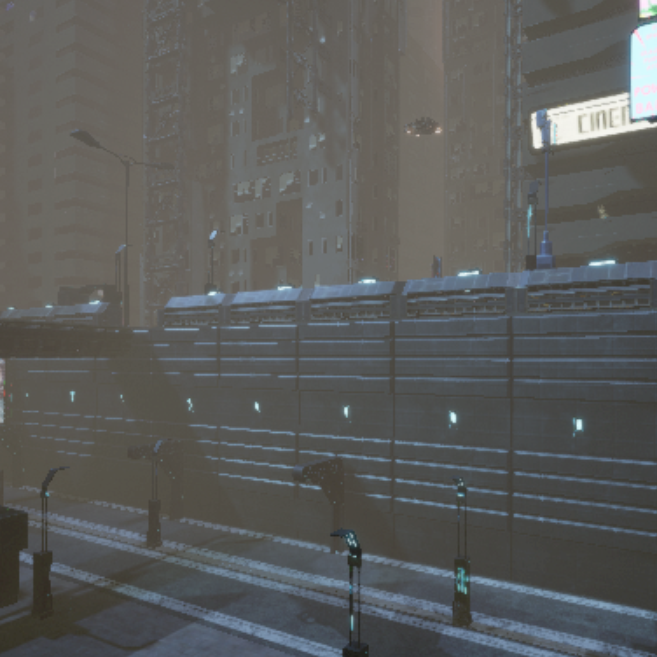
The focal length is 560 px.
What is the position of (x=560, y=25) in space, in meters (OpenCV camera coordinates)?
(15.14, -19.54, 36.02)

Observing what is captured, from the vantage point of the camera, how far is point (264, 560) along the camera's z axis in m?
27.7

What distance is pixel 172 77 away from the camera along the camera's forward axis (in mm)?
57794

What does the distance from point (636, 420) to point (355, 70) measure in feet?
128

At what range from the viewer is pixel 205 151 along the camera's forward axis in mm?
56873

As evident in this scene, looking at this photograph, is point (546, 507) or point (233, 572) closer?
point (546, 507)

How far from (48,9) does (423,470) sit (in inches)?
2973

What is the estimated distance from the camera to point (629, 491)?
69.3ft

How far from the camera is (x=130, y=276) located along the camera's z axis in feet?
243

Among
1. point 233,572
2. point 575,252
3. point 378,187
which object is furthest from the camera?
point 378,187

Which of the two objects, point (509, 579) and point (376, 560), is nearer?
point (509, 579)

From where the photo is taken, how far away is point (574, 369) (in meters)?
22.7

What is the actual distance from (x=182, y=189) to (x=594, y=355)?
43320 mm

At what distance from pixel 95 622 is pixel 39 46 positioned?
243ft

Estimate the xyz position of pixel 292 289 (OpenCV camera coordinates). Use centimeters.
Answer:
(-191, -217, 3291)

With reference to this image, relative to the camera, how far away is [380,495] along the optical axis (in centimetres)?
2781

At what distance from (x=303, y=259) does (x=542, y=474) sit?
31.0 meters

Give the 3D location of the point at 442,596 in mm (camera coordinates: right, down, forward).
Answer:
(4882, 11364, 22635)

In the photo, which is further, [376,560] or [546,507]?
[376,560]

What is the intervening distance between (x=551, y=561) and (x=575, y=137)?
2521 cm

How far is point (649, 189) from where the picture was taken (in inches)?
1262

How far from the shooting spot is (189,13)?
5917 cm

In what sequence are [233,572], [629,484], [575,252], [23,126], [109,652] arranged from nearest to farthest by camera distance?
1. [109,652]
2. [629,484]
3. [233,572]
4. [575,252]
5. [23,126]
